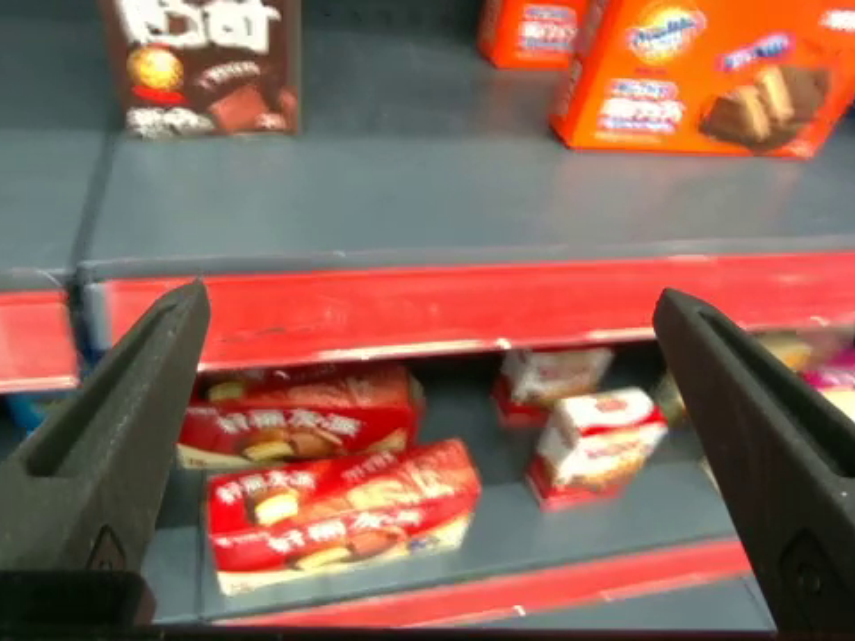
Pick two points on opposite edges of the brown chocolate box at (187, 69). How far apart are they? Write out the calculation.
Actual size ≈ 9.1 cm
Edge pixels: (113, 69), (298, 69)
Size in the image = 298 - 113 = 185 px
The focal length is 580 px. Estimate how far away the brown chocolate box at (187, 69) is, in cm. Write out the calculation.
Depth = focal length · actual size / size in the image = 580 · 9.1 / 185 = 28.5 cm
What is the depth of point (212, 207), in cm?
27.1
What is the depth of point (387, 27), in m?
0.471
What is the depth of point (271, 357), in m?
0.261
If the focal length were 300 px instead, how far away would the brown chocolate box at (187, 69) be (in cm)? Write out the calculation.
Depth = focal length · actual size / size in the image = 300 · 9.1 / 185 = 14.8 cm
